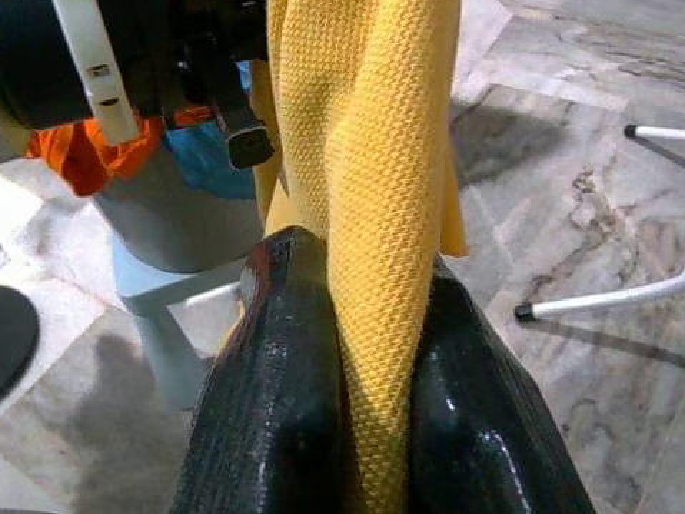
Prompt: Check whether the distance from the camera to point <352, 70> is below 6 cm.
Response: No.

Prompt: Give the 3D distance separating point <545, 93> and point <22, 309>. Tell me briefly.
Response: approx 120.2 cm

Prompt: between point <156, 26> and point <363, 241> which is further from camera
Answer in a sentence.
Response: It's point <156, 26>.

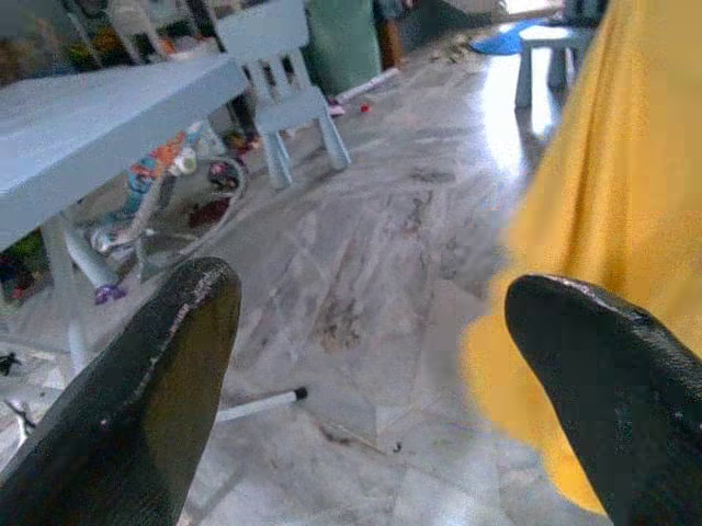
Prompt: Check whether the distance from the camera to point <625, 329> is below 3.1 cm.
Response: No.

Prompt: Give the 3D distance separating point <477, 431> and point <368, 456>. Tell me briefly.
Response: approx 22.5 cm

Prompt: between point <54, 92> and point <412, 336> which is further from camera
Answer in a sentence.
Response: It's point <412, 336>.

